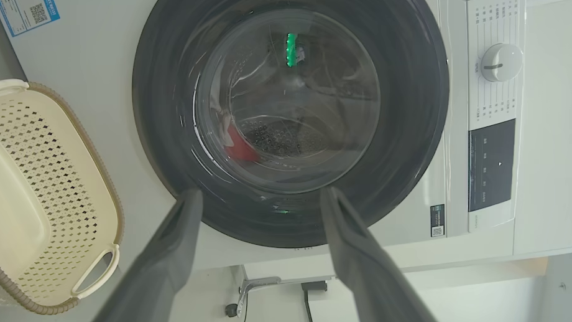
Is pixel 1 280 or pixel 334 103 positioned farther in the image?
pixel 334 103

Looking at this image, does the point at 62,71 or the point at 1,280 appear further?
the point at 62,71

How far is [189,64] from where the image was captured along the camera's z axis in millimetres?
409

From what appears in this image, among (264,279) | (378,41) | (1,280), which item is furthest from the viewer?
(264,279)

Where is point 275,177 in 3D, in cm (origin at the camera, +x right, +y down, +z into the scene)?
(-1.7, 2.7, 48.5)

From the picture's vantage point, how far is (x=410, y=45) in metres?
0.379

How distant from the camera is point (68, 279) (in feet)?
1.269

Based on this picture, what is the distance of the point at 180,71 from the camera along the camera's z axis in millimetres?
407

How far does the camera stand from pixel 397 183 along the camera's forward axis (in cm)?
43.4

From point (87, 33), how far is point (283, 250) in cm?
44.3

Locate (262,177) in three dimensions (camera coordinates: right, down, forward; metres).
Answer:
(-0.038, 0.026, 0.483)

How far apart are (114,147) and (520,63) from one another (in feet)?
1.914

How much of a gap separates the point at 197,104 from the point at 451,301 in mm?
3265

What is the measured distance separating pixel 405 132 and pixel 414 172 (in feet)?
0.183

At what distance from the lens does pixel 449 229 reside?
20.42 inches

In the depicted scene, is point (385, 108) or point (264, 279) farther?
point (264, 279)

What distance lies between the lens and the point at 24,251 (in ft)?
1.334

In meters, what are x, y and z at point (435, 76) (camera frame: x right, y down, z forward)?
(0.180, -0.102, 0.385)

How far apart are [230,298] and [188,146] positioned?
3.191ft

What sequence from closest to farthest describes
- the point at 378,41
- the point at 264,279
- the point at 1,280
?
the point at 1,280 → the point at 378,41 → the point at 264,279

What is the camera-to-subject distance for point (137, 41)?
396 mm

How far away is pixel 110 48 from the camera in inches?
15.70

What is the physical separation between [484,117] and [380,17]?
0.208 m
